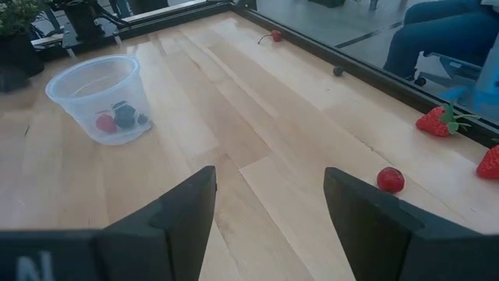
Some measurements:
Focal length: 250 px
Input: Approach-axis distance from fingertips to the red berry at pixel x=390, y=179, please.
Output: The red berry at pixel x=390, y=179 is 10.8 centimeters ahead.
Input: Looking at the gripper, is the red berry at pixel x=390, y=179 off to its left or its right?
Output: The red berry at pixel x=390, y=179? right.
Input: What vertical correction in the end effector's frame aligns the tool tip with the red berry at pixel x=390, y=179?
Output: It's 6.0 centimeters down.
